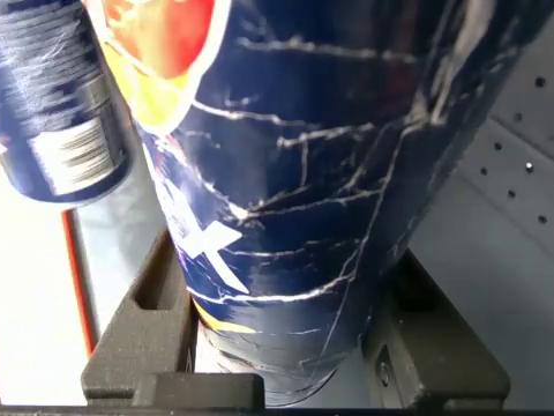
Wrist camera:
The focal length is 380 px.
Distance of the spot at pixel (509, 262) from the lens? Approx. 0.279 metres
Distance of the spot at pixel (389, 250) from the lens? Approx. 0.068 metres
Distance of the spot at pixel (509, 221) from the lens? Approx. 0.289 metres
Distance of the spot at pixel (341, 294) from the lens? Approx. 0.072 metres
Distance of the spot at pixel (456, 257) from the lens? Approx. 0.280 metres
